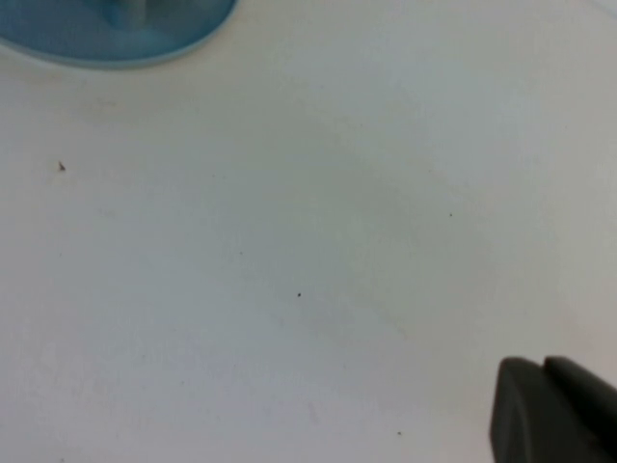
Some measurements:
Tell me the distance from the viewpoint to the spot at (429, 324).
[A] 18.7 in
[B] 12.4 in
[B]
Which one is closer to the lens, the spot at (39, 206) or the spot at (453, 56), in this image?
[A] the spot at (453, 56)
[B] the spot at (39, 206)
[B]
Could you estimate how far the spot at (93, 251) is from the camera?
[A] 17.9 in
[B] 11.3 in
[B]
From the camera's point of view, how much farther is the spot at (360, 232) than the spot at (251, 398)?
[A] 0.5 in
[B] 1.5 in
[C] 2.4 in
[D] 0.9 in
[C]
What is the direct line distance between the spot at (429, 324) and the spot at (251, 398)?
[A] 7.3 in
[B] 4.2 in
[B]
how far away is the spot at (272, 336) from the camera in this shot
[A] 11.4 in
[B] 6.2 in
[A]
